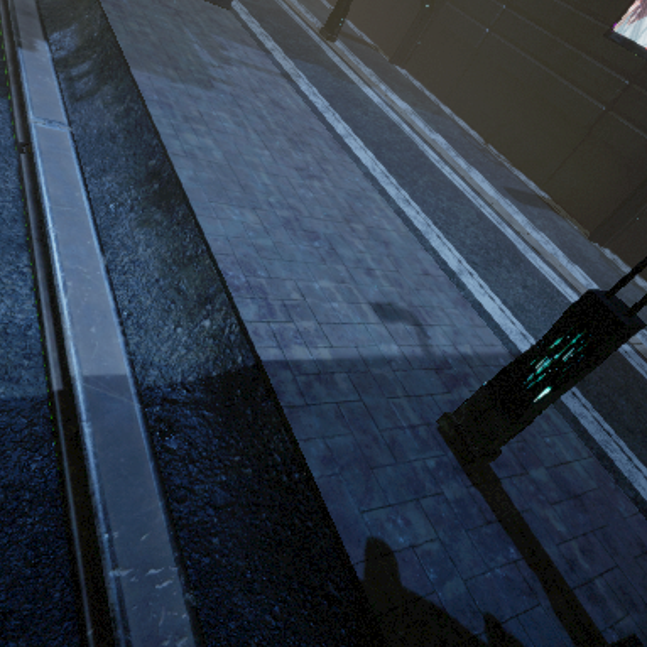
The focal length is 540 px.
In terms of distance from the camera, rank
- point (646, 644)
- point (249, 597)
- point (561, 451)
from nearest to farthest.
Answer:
point (249, 597) → point (646, 644) → point (561, 451)

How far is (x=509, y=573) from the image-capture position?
608 cm

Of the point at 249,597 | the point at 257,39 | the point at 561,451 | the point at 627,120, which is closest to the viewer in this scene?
the point at 249,597

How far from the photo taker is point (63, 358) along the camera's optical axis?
5951 mm

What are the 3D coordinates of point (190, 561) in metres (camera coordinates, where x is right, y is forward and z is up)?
(-1.32, 5.36, -2.28)

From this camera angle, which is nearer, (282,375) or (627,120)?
(282,375)

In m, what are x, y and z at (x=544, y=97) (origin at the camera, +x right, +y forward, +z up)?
(7.59, 19.13, 7.96)

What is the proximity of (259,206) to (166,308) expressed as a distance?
2625 millimetres

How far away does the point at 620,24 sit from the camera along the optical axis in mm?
17258

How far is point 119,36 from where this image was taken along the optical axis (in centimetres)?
1097

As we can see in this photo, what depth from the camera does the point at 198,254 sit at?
7430mm

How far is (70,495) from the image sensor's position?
505cm

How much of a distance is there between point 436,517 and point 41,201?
6.18 meters

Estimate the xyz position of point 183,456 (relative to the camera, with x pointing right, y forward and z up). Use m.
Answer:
(-1.57, 5.97, -1.44)

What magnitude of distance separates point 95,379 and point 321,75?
1430cm

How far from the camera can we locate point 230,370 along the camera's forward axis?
6.47 metres

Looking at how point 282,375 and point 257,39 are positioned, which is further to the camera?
point 257,39

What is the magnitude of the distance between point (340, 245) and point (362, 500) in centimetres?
472

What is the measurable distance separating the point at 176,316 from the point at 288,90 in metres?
9.29

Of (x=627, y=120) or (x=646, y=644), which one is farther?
(x=627, y=120)

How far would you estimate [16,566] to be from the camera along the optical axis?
461cm

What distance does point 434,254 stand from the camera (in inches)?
431

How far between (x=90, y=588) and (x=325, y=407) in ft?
9.57
